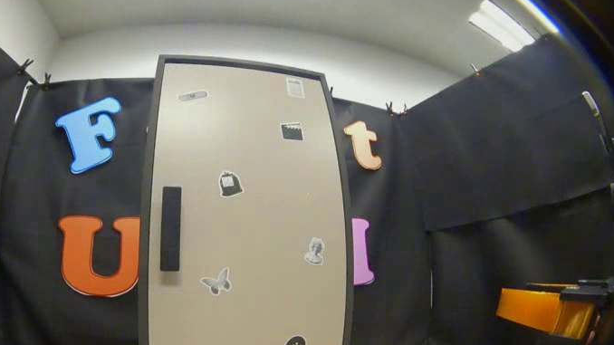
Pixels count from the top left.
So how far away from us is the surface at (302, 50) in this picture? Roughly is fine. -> 1654 millimeters
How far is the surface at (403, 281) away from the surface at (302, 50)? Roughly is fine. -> 1493 millimeters
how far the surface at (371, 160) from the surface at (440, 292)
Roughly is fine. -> 731 millimeters
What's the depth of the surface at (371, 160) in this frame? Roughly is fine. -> 1327 millimeters
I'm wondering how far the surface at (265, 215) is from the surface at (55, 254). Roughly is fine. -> 725 millimeters
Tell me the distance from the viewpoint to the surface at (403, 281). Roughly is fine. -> 1131 millimeters
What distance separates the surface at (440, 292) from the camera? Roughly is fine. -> 1107 millimeters
